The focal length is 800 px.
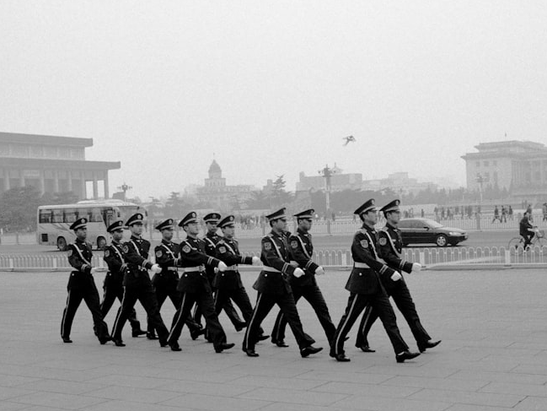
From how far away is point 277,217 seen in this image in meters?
7.63

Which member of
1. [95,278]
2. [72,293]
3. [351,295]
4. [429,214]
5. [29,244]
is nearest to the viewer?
[351,295]

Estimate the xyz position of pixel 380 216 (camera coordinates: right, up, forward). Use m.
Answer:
(4.85, -0.50, 36.52)

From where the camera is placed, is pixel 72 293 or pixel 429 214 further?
pixel 429 214

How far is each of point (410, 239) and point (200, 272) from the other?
692 inches

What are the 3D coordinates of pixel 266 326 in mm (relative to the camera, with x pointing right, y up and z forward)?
(-80, -1426, 9453)

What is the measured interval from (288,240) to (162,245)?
5.51 ft

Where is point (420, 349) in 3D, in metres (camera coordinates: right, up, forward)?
(1.29, -1.26, 7.04)

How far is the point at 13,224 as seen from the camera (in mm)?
56641

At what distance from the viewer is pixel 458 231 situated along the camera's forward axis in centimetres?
2425

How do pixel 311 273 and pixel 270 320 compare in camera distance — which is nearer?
pixel 311 273

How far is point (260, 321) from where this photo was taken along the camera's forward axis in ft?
24.4

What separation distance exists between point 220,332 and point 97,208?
28151mm

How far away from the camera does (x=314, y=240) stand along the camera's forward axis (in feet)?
107

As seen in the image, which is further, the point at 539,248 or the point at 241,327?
the point at 539,248

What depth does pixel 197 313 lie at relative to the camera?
29.4ft

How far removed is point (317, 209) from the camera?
7239 cm

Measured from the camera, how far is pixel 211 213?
8434 mm

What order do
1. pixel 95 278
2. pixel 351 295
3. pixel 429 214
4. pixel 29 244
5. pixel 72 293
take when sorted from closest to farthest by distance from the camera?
pixel 351 295
pixel 72 293
pixel 95 278
pixel 29 244
pixel 429 214

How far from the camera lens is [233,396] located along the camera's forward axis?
18.8ft

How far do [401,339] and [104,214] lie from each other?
1152 inches

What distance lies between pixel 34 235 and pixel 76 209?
11320mm

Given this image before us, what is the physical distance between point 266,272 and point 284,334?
1151mm
